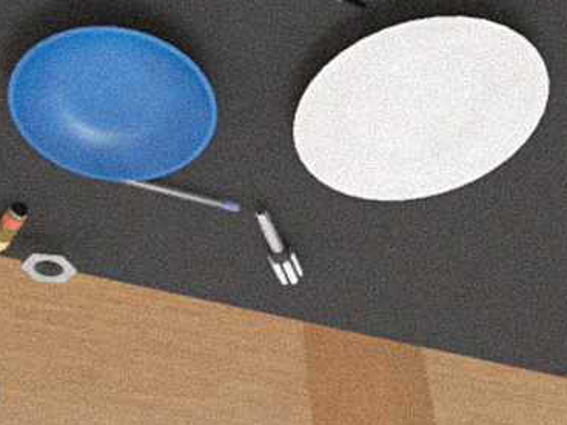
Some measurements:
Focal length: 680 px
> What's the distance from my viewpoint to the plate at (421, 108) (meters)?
It's about 0.44 meters away.
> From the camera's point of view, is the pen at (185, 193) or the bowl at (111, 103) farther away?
The pen, it's more distant.
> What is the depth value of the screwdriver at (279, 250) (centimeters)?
It's 54 centimeters away.
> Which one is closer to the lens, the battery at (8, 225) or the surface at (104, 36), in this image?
It looks like the surface at (104, 36) is nearer.
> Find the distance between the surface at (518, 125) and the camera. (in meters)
The depth is 0.44 meters.
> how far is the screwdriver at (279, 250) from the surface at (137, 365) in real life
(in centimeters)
244 centimeters or so.
